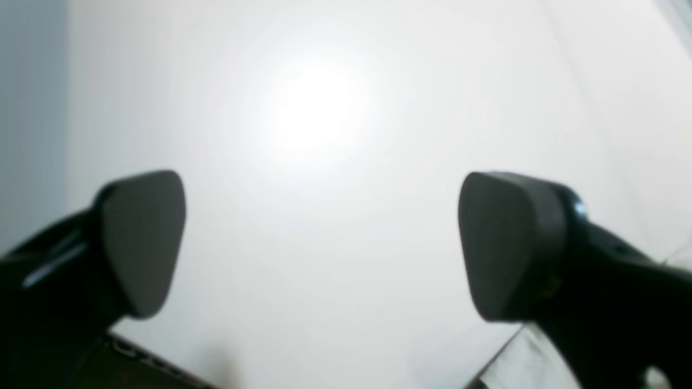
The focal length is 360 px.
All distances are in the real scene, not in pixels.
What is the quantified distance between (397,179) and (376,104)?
60 mm

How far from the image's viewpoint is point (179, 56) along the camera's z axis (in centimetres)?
22.3

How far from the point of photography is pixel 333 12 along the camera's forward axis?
278 millimetres

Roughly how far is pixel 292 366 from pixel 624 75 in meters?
0.489

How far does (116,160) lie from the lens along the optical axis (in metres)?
0.196

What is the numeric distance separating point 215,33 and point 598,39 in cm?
42.4

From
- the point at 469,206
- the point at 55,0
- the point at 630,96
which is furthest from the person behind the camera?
the point at 630,96

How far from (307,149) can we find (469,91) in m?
0.167

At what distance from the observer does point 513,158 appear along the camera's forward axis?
33.5 cm

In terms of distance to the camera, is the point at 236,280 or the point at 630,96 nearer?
the point at 236,280

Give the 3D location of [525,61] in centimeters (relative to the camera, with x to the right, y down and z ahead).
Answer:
(17.5, -13.1, 36.6)

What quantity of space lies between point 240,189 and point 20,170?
11.4 cm

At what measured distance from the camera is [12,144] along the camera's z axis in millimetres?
176

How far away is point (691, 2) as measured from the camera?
56.3 centimetres

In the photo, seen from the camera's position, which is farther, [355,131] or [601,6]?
[601,6]

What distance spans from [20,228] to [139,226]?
0.157 m

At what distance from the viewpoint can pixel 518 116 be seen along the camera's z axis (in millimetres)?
348

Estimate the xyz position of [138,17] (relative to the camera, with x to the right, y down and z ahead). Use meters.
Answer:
(-0.127, -0.109, 0.216)

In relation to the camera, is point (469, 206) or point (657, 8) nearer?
point (469, 206)

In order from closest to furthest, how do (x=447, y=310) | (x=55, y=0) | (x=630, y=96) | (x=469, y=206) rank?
1. (x=469, y=206)
2. (x=55, y=0)
3. (x=447, y=310)
4. (x=630, y=96)

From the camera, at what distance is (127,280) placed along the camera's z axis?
0.069 m

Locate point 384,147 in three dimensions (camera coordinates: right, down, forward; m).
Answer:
(0.029, -0.036, 0.278)

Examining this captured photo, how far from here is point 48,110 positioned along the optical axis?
186 millimetres
